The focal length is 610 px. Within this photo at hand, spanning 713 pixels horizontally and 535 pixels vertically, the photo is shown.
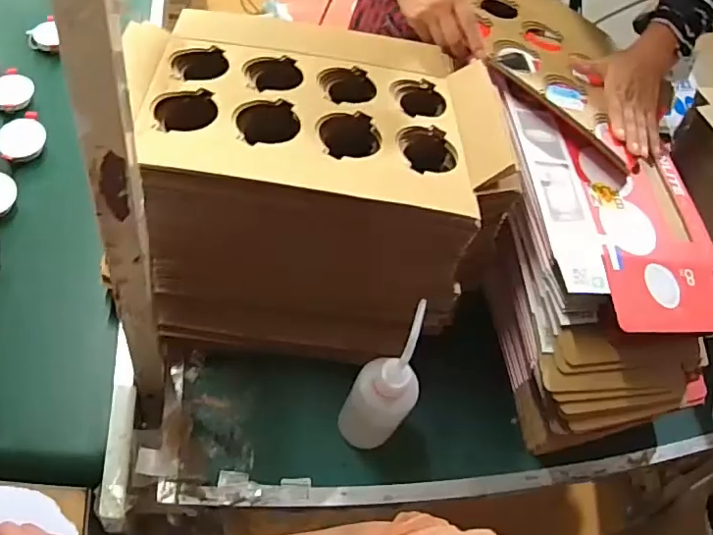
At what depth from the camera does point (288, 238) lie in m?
0.527

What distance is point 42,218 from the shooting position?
0.709 meters

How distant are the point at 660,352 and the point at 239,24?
59.5cm

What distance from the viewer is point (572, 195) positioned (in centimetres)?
61.0

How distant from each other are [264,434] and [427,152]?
13.04 inches

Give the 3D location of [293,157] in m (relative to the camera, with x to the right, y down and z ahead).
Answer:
(-0.053, -0.093, 0.509)

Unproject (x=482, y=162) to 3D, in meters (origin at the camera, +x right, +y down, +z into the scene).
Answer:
(0.126, -0.097, 0.576)

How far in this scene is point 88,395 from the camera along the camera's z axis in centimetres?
57.9

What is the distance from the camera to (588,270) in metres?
0.556

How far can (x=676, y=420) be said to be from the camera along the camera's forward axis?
0.725m

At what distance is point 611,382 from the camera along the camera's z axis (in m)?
0.576

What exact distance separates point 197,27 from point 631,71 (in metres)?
0.552

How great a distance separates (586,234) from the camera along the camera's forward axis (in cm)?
57.9

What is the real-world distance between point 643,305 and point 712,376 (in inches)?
13.86

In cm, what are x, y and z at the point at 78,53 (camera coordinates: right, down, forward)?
(-14.1, -11.3, 27.6)

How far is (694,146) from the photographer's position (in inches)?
33.92
